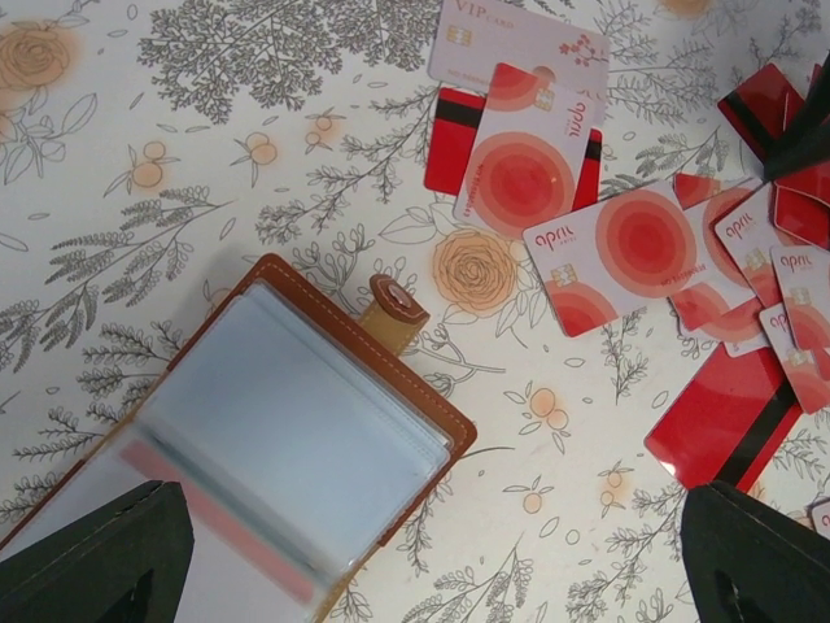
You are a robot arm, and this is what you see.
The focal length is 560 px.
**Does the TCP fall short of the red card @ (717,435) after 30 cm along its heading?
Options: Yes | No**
No

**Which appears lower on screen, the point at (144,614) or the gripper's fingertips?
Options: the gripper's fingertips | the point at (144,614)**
the point at (144,614)

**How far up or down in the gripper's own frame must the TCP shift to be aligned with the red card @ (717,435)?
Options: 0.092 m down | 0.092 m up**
0.092 m down

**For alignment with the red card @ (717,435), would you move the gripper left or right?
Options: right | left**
right

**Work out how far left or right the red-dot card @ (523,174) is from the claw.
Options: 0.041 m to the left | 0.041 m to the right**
0.041 m to the right

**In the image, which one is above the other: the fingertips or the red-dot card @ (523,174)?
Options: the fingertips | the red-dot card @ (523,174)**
the red-dot card @ (523,174)

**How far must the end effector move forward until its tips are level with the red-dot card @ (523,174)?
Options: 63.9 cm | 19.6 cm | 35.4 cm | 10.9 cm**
19.6 cm

